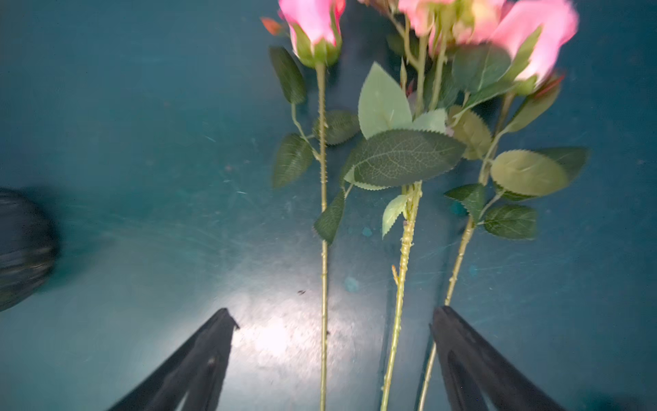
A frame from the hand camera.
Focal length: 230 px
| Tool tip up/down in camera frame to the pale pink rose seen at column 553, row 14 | Up |
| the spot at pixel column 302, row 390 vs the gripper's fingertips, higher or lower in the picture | Lower |
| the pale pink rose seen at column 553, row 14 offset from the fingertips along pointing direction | 4.9 in |
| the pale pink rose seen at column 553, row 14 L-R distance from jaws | Right by 5.8 in |
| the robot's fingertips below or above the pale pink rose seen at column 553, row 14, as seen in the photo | Below |
